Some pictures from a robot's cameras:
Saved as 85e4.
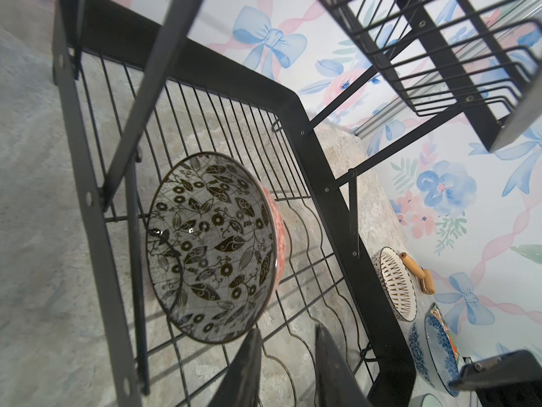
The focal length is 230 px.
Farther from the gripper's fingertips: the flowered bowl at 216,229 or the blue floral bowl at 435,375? The blue floral bowl
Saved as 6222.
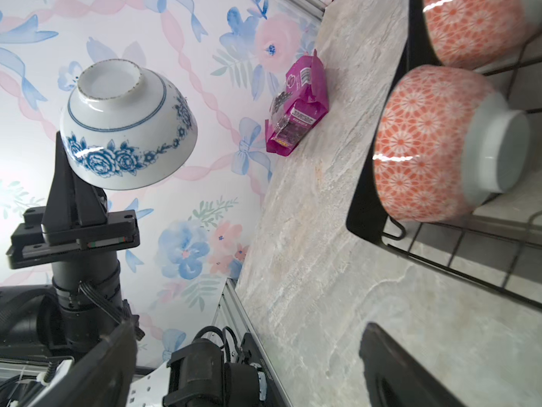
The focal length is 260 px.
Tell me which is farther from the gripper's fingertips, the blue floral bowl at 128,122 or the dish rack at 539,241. The dish rack
